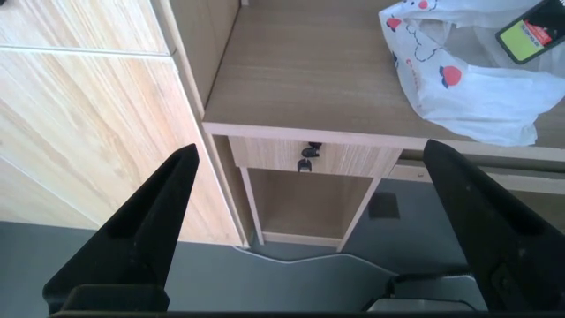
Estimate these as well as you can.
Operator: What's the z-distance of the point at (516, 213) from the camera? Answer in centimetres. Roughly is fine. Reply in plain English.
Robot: It's roughly 8 centimeters from the lens.
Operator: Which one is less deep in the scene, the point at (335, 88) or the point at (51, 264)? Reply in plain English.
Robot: The point at (335, 88) is in front.
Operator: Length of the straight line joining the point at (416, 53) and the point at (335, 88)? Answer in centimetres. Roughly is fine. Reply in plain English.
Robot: I'd say 12 centimeters.
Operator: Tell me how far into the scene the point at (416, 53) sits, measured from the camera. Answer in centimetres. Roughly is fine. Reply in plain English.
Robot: Depth: 40 centimeters.
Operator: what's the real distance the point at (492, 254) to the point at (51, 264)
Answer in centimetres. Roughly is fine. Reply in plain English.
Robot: Looks like 135 centimeters.
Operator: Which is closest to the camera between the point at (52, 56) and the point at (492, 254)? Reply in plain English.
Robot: the point at (492, 254)
